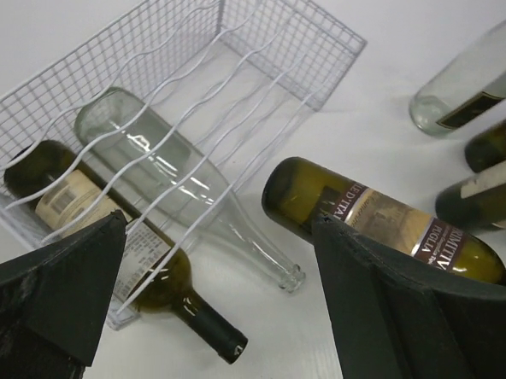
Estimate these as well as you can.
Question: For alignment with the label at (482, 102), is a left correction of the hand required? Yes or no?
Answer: no

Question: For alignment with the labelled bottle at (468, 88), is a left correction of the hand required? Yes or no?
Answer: no

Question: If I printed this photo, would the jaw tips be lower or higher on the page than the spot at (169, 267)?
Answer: In the photo, the jaw tips appear higher than the spot at (169, 267).

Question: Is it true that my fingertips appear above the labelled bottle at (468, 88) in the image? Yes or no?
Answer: No.

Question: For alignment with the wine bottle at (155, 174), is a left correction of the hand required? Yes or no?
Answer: yes

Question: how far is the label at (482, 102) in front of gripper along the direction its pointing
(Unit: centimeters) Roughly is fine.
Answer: 26 cm along the approach axis.

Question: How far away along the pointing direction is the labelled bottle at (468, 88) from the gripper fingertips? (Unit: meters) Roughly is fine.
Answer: 0.28 m from the fingertips.

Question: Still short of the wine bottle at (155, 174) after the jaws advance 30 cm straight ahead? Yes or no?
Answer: no

